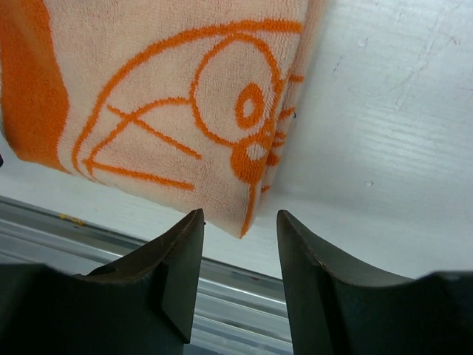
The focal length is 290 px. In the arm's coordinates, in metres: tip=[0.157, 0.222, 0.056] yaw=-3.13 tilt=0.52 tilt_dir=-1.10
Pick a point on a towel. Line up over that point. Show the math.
Towel: at (170, 95)
Spot straight below the gripper: (249, 198)
Offset right in the picture ≈ -0.046 m
Offset up in the picture ≈ 0.056 m
Picture right, in the arm's axes = (cos(yaw), sin(yaw)) = (cos(-3.13), sin(-3.13)) = (-1.000, -0.012)
Picture up, in the arm's axes = (-sin(yaw), cos(yaw)) = (0.012, -1.000)
Move = offset right × picture right + offset up × picture up = -0.046 × (-1.000, -0.012) + 0.056 × (0.012, -1.000) = (0.047, -0.055) m
Target = tip + move = (0.157, 0.222) + (0.047, -0.055) = (0.204, 0.167) m
Length of the move = √(0.047² + (-0.055)²) = 0.072 m
Already lined up (within 0.02 m)? 0.072 ≥ 0.02, so no
